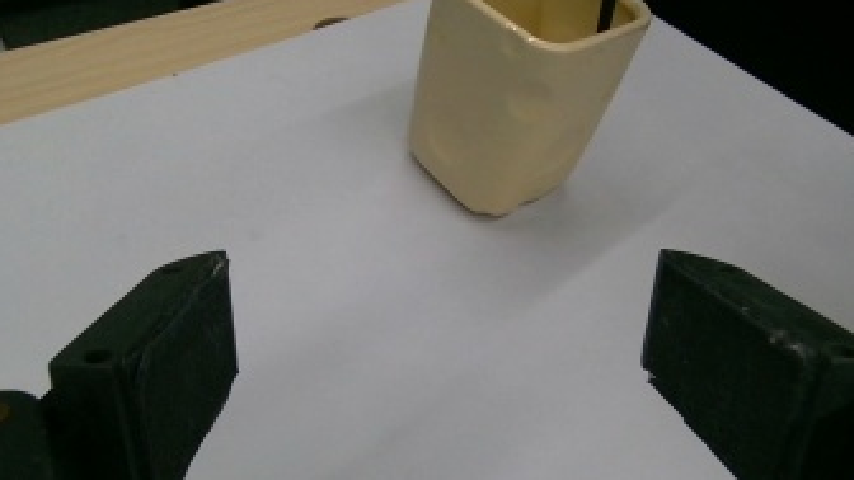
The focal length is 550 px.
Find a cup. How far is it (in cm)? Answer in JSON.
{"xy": [519, 72], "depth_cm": 23.6}
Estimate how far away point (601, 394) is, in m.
0.259
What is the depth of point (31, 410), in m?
0.067
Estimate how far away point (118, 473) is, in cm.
7.1
